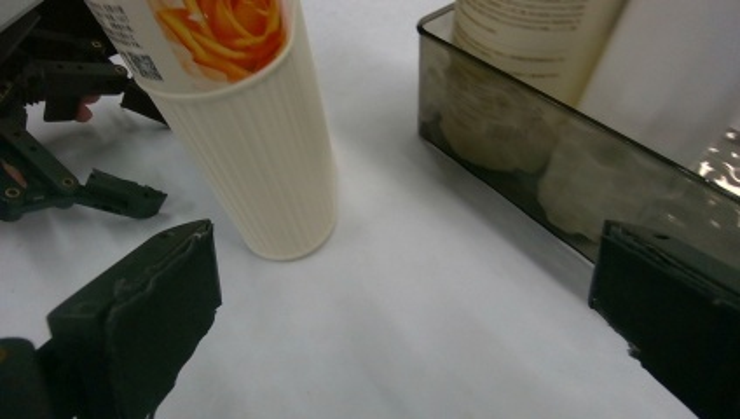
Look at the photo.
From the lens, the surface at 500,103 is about 18.1 cm away.
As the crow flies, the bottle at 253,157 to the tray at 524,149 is 12.7 cm.
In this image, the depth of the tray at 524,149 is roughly 18.6 cm.
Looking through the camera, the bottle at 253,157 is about 14.6 cm away.
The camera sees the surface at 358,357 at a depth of 17.8 cm.
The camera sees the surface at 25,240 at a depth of 23.4 cm.
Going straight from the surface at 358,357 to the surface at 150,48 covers 14.7 cm.
